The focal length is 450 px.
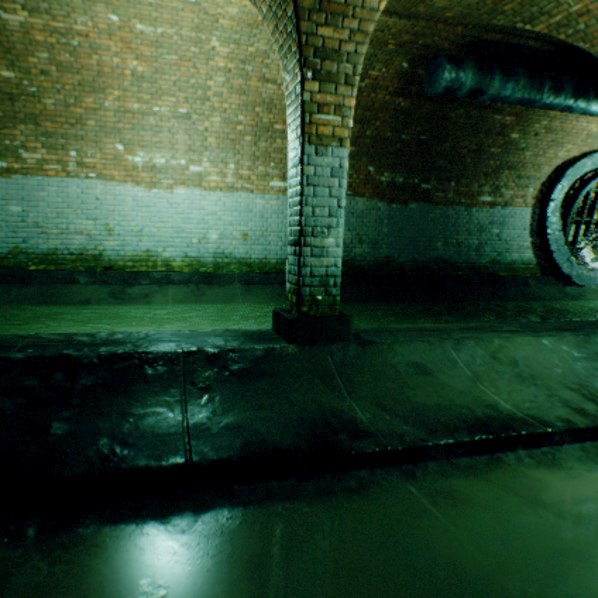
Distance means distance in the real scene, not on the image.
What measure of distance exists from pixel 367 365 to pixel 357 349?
8.1 inches

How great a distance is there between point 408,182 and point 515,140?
9.00ft

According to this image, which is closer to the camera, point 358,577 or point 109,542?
point 358,577

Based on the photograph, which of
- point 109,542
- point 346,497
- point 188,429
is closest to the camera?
point 109,542

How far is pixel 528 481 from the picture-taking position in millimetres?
2856

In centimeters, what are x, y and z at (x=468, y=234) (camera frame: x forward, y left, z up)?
(1045, -397, 154)

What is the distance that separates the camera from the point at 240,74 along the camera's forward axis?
25.3 feet

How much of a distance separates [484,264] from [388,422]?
8.47 metres

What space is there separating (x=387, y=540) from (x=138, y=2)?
7378 mm

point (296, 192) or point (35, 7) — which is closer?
point (296, 192)

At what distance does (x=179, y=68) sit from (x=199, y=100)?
2.12 feet

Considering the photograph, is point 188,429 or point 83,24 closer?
point 188,429

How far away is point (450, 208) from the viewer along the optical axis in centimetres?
1020

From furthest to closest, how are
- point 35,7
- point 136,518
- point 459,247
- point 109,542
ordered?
point 459,247
point 35,7
point 136,518
point 109,542

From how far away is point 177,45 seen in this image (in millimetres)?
7112

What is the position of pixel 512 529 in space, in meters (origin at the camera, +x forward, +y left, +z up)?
(2.39, -1.08, -1.15)

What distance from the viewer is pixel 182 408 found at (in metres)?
3.26

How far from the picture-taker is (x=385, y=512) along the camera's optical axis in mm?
2486

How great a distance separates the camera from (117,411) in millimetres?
3146

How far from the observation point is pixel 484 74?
7012 millimetres

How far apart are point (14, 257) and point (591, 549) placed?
868cm

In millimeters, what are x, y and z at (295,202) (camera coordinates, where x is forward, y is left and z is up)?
(4215, 34, 930)

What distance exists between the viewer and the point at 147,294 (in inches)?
321
